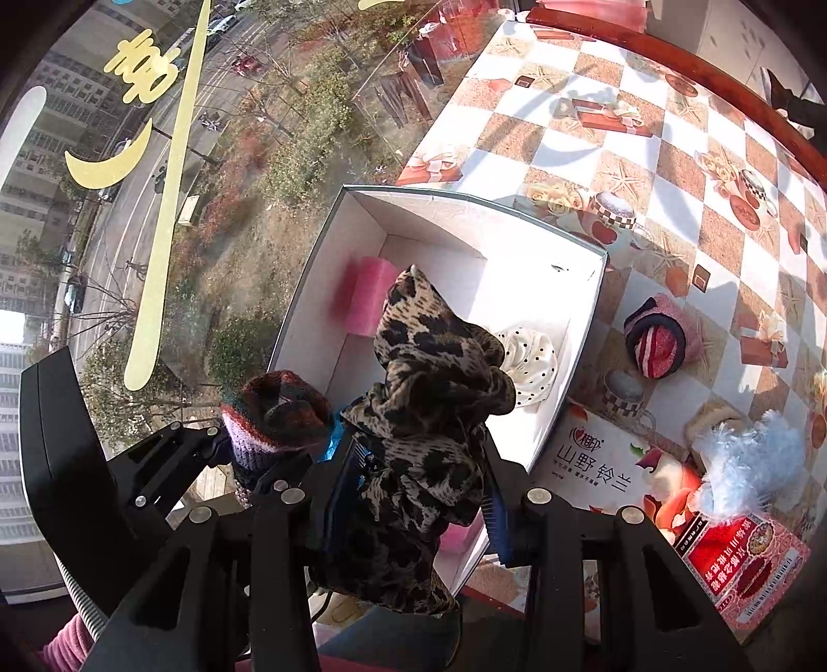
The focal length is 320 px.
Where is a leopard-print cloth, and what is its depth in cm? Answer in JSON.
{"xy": [420, 423], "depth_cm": 9.3}
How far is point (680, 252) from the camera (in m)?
0.220
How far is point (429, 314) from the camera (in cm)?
10.7
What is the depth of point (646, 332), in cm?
20.7
